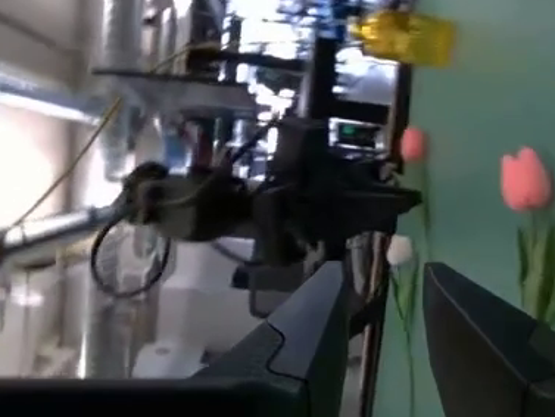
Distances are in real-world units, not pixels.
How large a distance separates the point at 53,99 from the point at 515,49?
3.962m

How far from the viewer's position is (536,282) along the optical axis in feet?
1.014

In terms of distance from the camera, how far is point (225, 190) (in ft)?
1.467

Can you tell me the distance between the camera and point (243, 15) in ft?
15.796

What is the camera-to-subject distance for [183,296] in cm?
569.8

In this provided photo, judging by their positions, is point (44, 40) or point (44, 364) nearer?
point (44, 40)

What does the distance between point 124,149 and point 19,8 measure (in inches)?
67.64

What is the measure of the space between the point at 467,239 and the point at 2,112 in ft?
11.838

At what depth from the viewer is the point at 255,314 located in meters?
2.305

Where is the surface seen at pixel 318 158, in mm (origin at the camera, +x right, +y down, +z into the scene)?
(39, -46, 441)

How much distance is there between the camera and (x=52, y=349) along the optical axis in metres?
4.737

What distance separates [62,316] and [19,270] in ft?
2.893

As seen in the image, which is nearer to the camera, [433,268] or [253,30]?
[433,268]

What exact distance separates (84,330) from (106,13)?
2.924 meters

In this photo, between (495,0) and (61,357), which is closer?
(495,0)

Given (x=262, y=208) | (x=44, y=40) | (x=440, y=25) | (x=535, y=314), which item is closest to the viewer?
(x=535, y=314)

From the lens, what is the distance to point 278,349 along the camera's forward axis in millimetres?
66

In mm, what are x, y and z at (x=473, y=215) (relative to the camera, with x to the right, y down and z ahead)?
(196, 8, 459)

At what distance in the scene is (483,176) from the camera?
0.443 m

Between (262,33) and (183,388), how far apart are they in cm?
511.1

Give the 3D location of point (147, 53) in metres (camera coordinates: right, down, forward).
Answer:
(-1.267, -1.539, 4.944)

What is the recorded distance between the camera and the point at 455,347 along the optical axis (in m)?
0.080

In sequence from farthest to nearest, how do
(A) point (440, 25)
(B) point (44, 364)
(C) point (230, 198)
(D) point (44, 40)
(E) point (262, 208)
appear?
(B) point (44, 364), (D) point (44, 40), (A) point (440, 25), (C) point (230, 198), (E) point (262, 208)
